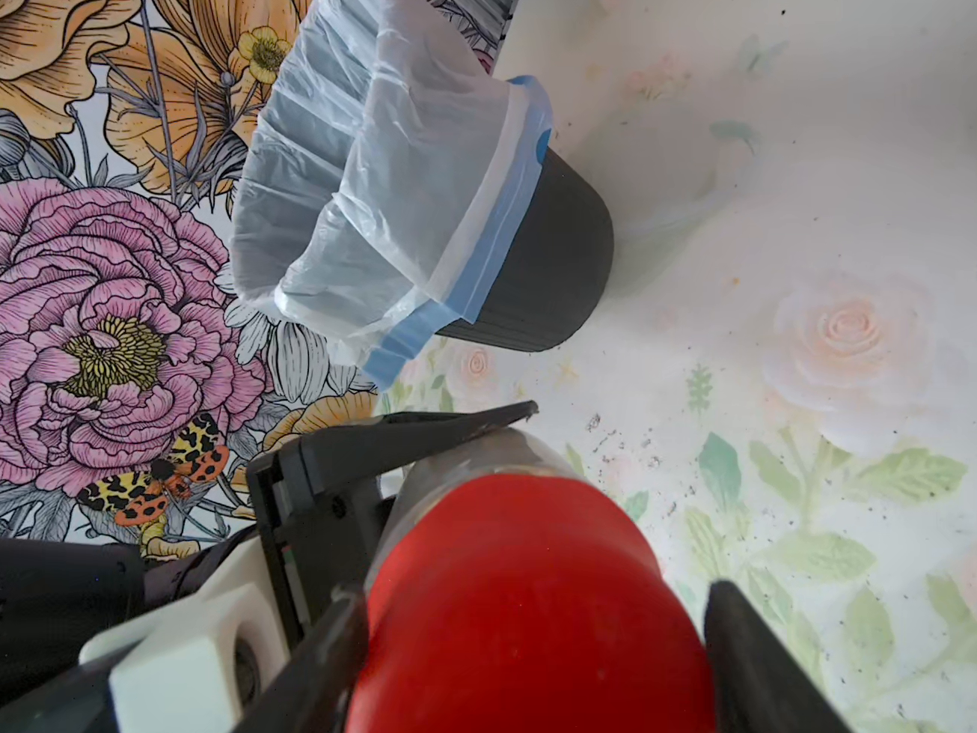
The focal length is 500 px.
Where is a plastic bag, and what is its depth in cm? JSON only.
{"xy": [395, 151], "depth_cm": 27.9}
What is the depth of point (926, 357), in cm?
31.0
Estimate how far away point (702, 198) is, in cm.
43.9
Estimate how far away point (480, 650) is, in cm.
7.6
